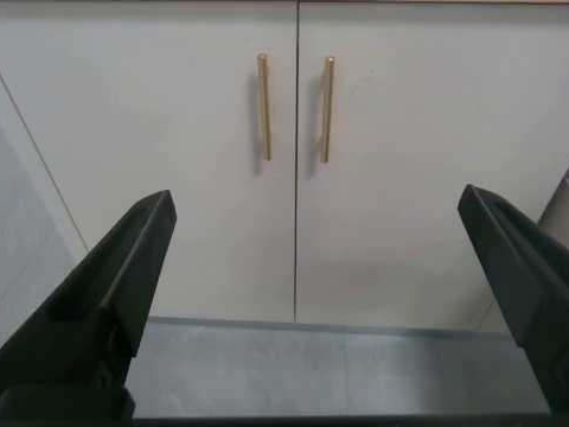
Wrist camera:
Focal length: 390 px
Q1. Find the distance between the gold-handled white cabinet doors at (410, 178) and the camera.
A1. Roughly 0.549 metres

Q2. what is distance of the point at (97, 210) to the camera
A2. Roughly 0.631 metres

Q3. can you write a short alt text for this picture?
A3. a robot gripper's dark fingers in front of a closed white cabinet with two slim gold handles.

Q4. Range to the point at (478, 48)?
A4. Roughly 0.424 metres

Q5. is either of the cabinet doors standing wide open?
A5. no, both doors are shut.

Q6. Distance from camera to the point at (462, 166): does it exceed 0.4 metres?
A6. Yes

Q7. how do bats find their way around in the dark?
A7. many bats use echolocation, making high-pitched calls and listening for the echoes.

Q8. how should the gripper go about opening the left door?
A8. close the fingers around the left door's upright bar handle and pull it gently outward, letting the door swing on its hinge.

